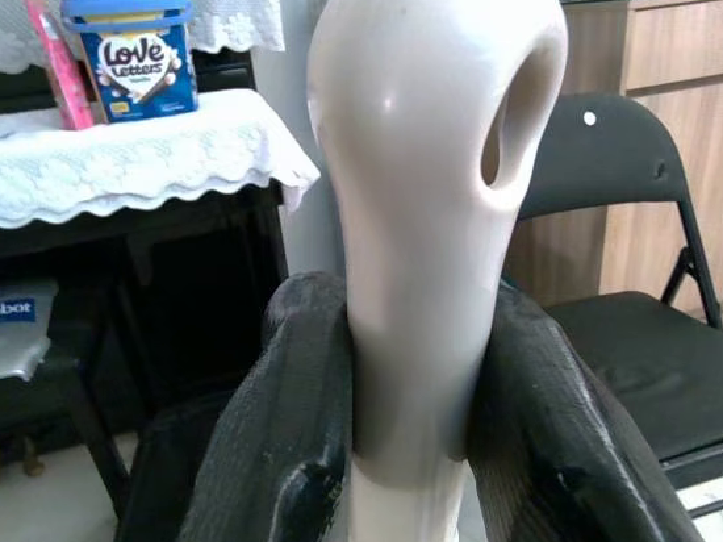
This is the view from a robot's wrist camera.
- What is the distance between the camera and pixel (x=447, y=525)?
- Around 0.096 m.
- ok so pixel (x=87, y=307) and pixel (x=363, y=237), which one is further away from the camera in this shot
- Pixel (x=87, y=307) is deeper.
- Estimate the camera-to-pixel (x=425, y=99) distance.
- The depth is 0.056 m.
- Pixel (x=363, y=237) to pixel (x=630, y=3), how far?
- Straight line: 1.156 m.
